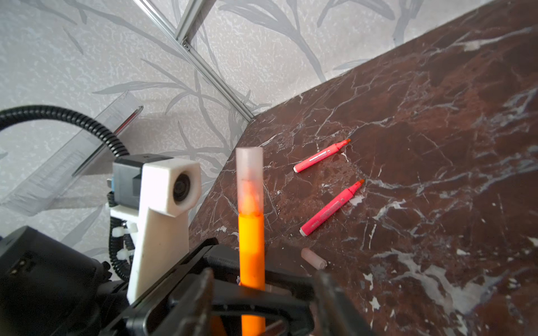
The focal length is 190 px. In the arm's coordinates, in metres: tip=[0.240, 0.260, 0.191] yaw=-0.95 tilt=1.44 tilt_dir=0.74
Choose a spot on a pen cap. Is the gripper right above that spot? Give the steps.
Pen cap: at (255, 191)
Spot straight below the gripper: (291, 294)
Gap right in the image ≈ 0.012 m (measured in the arm's xy plane; from this camera angle, the point appears left of the landing spot)
Gap up in the image ≈ 0.036 m
Image right, in the arm's axes = (cos(yaw), sin(yaw)) = (cos(-0.95), sin(-0.95)) = (0.582, -0.813)
Image up, in the arm's axes = (-sin(yaw), cos(yaw)) = (0.813, 0.582)
Move = gap right × image right + gap up × image up = 0.012 × (0.582, -0.813) + 0.036 × (0.813, 0.582) = (0.036, 0.011) m
New position = tip + move = (0.240, 0.260) + (0.036, 0.011) = (0.276, 0.271) m
Length of the move = √(0.036² + 0.011²) = 0.038 m
Lined up (within 0.02 m)? 0.038 ≥ 0.02, so no
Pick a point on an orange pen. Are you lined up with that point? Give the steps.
Orange pen: at (253, 260)
Spot straight below the gripper: (291, 294)
Gap right in the image ≈ -0.012 m
Gap up in the image ≈ 0.015 m
Image right, in the arm's axes = (cos(yaw), sin(yaw)) = (cos(-0.95), sin(-0.95)) = (0.582, -0.813)
Image up, in the arm's axes = (-sin(yaw), cos(yaw)) = (0.813, 0.582)
Move = gap right × image right + gap up × image up = -0.012 × (0.582, -0.813) + 0.015 × (0.813, 0.582) = (0.005, 0.018) m
New position = tip + move = (0.240, 0.260) + (0.005, 0.018) = (0.245, 0.278) m
Length of the move = √(0.005² + 0.018²) = 0.019 m
Lined up (within 0.02 m)? 0.019 < 0.02, so yes
